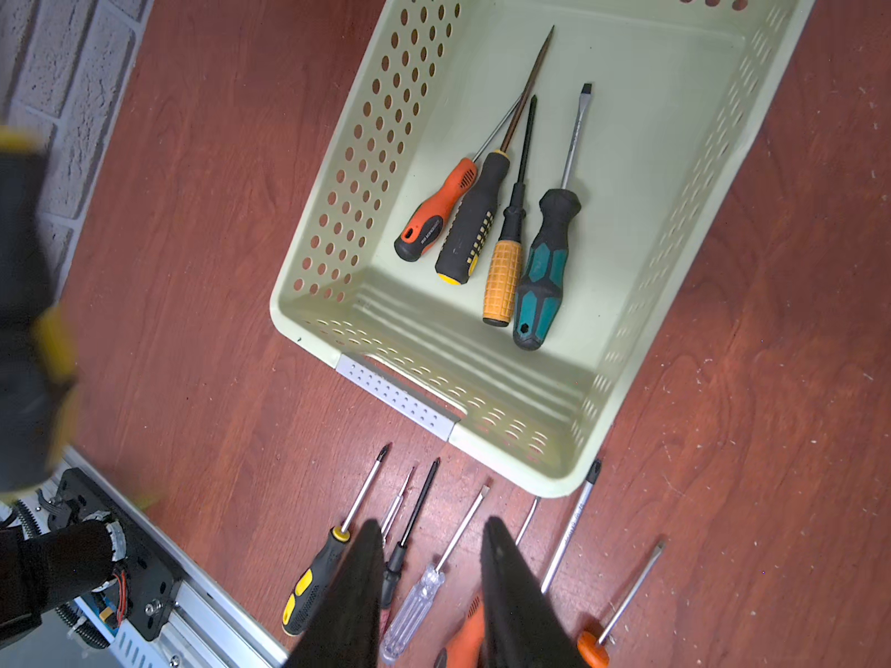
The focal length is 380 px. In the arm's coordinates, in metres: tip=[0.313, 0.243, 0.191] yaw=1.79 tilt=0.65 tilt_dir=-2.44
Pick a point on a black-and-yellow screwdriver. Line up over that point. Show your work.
Black-and-yellow screwdriver: at (455, 265)
Spot straight below the gripper: (506, 459)
Error right in the picture ~ -0.045 m
Error up in the picture ~ 0.109 m
Picture right, in the arm's axes = (cos(yaw), sin(yaw)) = (cos(1.79), sin(1.79)) = (-0.217, 0.976)
Picture up, in the arm's axes = (-sin(yaw), cos(yaw)) = (-0.976, -0.217)
Move = error right * picture right + error up * picture up = -0.045 * (-0.217, 0.976) + 0.109 * (-0.976, -0.217) = (-0.097, -0.068) m
New position = tip + move = (0.313, 0.243) + (-0.097, -0.068) = (0.216, 0.175) m
Length of the move = sqrt((-0.097)**2 + (-0.068)**2) = 0.118 m
Lined up to begin with (within 0.02 m)? 0.118 >= 0.02, so no
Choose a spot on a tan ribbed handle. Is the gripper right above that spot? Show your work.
Tan ribbed handle: at (503, 276)
Spot straight below the gripper: (506, 459)
Error right in the picture ~ -0.012 m
Error up in the picture ~ 0.101 m
Picture right, in the arm's axes = (cos(yaw), sin(yaw)) = (cos(1.79), sin(1.79)) = (-0.217, 0.976)
Picture up, in the arm's axes = (-sin(yaw), cos(yaw)) = (-0.976, -0.217)
Move = error right * picture right + error up * picture up = -0.012 * (-0.217, 0.976) + 0.101 * (-0.976, -0.217) = (-0.096, -0.034) m
New position = tip + move = (0.313, 0.243) + (-0.096, -0.034) = (0.217, 0.209) m
Length of the move = sqrt((-0.096)**2 + (-0.034)**2) = 0.102 m
Lined up (within 0.02 m)? 0.102 >= 0.02, so no
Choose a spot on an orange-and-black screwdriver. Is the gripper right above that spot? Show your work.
Orange-and-black screwdriver: at (421, 232)
Spot straight below the gripper: (506, 459)
Error right in the picture ~ -0.071 m
Error up in the picture ~ 0.135 m
Picture right, in the arm's axes = (cos(yaw), sin(yaw)) = (cos(1.79), sin(1.79)) = (-0.217, 0.976)
Picture up, in the arm's axes = (-sin(yaw), cos(yaw)) = (-0.976, -0.217)
Move = error right * picture right + error up * picture up = -0.071 * (-0.217, 0.976) + 0.135 * (-0.976, -0.217) = (-0.116, -0.099) m
New position = tip + move = (0.313, 0.243) + (-0.116, -0.099) = (0.197, 0.144) m
Length of the move = sqrt((-0.116)**2 + (-0.099)**2) = 0.153 m
Lined up (within 0.02 m)? 0.153 >= 0.02, so no
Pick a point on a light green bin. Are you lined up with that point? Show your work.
Light green bin: at (681, 65)
Spot straight below the gripper: (506, 459)
Error right in the picture ~ 0.104 m
Error up in the picture ~ 0.227 m
Picture right, in the arm's axes = (cos(yaw), sin(yaw)) = (cos(1.79), sin(1.79)) = (-0.217, 0.976)
Picture up, in the arm's axes = (-sin(yaw), cos(yaw)) = (-0.976, -0.217)
Move = error right * picture right + error up * picture up = 0.104 * (-0.217, 0.976) + 0.227 * (-0.976, -0.217) = (-0.244, 0.052) m
New position = tip + move = (0.313, 0.243) + (-0.244, 0.052) = (0.069, 0.295) m
Length of the move = sqrt((-0.244)**2 + 0.052**2) = 0.249 m
Lined up (within 0.02 m)? 0.249 >= 0.02, so no
